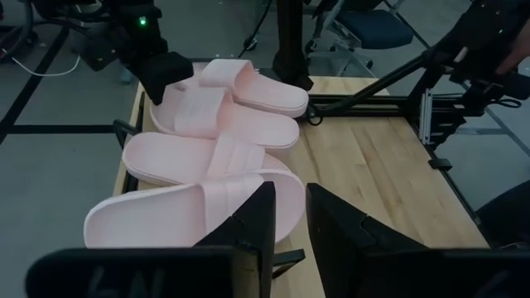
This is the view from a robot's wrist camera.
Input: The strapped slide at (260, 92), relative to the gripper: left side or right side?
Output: Left
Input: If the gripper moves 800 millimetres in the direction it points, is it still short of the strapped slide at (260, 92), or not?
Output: No
